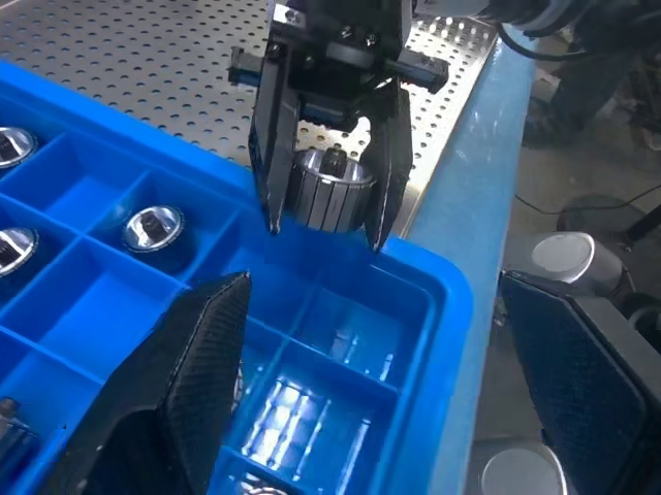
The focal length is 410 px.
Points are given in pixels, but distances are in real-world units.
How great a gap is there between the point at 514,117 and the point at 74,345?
377 mm

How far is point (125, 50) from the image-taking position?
0.34m

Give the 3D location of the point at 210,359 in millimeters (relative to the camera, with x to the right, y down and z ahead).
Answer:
(-22, 20, 75)

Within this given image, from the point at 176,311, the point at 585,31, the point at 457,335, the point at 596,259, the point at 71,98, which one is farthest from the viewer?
the point at 596,259

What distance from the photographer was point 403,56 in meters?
0.18

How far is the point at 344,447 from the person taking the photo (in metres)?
0.19

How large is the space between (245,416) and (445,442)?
10.0cm

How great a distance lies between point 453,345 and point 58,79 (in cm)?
33.9

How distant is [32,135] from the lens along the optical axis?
0.23 metres

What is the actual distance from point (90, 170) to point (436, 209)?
0.22m

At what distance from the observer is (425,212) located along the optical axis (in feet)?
0.93

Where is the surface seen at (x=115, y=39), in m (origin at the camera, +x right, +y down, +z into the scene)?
(-0.183, -0.180, 0.343)

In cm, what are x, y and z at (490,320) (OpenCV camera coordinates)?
(9.8, 4.3, 24.7)

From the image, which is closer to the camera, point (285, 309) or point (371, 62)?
point (371, 62)

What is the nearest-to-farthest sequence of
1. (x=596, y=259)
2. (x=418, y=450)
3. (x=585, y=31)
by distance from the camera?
(x=418, y=450) < (x=585, y=31) < (x=596, y=259)

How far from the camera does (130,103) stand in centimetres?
30.4

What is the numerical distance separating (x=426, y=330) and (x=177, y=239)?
0.13 meters

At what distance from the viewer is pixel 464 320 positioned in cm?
18.2

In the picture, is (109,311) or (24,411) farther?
(109,311)

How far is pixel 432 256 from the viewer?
0.650 ft

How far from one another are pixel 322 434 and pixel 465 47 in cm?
40.2

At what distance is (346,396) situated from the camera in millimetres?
197

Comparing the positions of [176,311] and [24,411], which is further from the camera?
[24,411]
